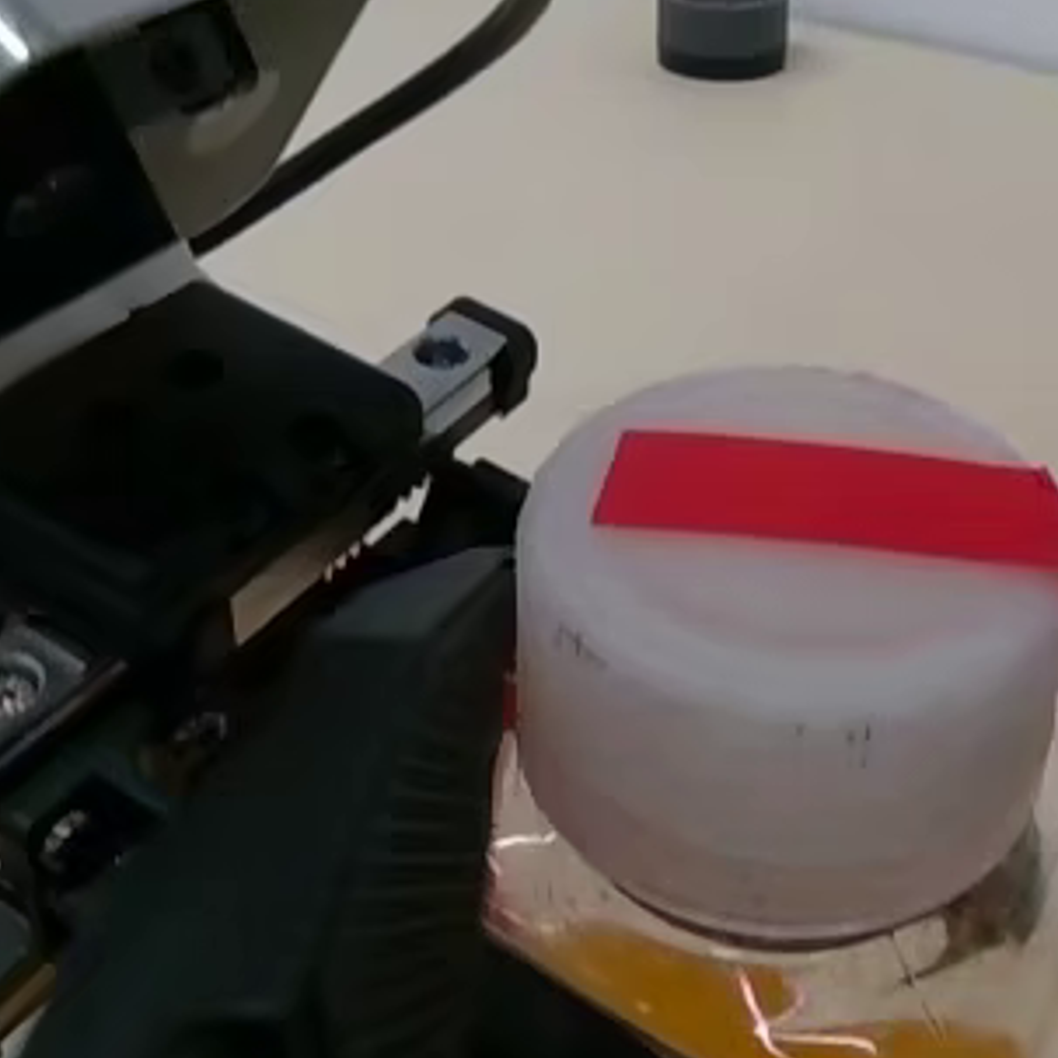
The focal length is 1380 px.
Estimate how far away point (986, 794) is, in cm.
9.2
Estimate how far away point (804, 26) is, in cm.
67.9
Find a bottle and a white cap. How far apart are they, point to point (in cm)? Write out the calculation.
Bottle: pixel (808, 836), depth: about 9.0 cm
White cap: pixel (790, 738), depth: about 8.6 cm
Gap across the image: about 0.7 cm
Depth gap = 9.0 - 8.6 = 0.4 cm
Straight-line distance = sqrt(gap across the image^2 + depth gap^2) = sqrt(0.7^2 + 0.4^2) = 0.8 cm
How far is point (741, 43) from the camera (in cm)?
60.8
